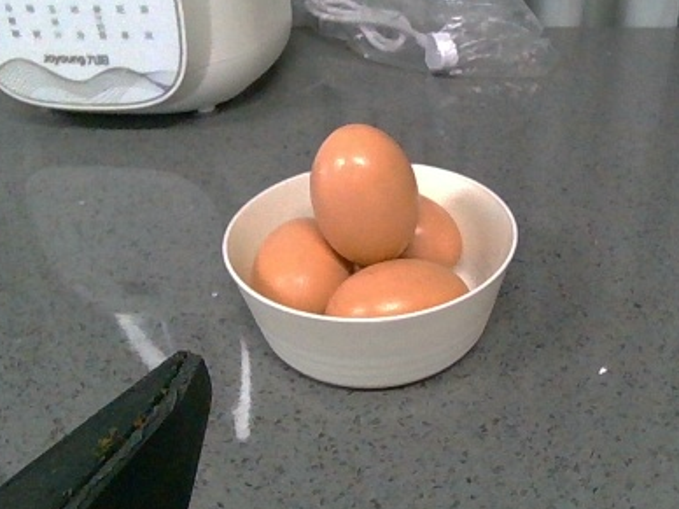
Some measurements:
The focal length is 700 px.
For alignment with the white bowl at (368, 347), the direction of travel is left.
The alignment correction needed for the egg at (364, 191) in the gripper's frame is 3.1 centimetres left and 5.4 centimetres down.
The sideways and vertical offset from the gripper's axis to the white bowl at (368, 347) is 2.8 centimetres left and 9.3 centimetres down.
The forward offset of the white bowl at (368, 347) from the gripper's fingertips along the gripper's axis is 11.3 centimetres.
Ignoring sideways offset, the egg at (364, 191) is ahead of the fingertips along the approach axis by 15.6 centimetres.
